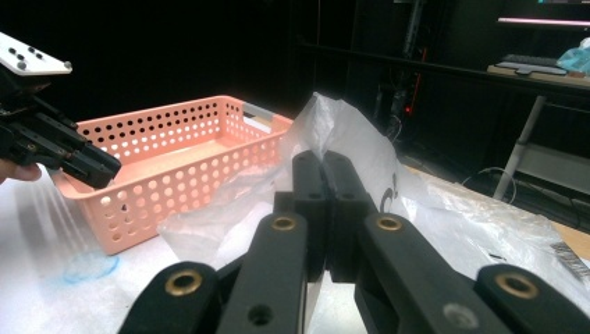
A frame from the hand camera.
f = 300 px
Where along the depth axis is the spot at <34, 312>, counting from the camera? Report lengths in centimetres.
From where the picture was taken, the spot at <34, 312> is about 25.5 centimetres away.
How far is the basket @ <174, 139> from me, looking through this camera? Report lengths in centimetres.
From where the picture was taken, the basket @ <174, 139> is about 51.7 centimetres away.
How far back from the lens is the spot at <123, 228>? Report lengths in centimetres.
By my estimate, the spot at <123, 228> is 30.3 centimetres from the camera.
